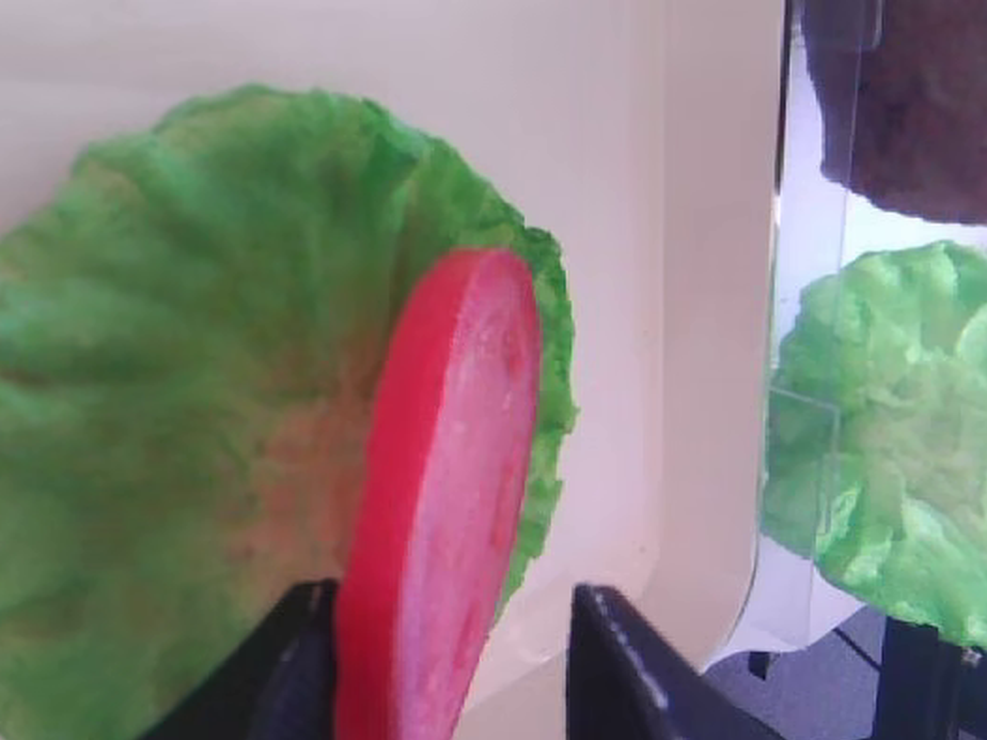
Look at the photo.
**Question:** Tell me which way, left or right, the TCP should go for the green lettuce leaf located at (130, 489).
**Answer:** left

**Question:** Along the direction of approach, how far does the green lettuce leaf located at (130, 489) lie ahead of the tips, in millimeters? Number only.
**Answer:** 22

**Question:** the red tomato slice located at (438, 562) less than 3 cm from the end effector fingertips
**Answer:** yes

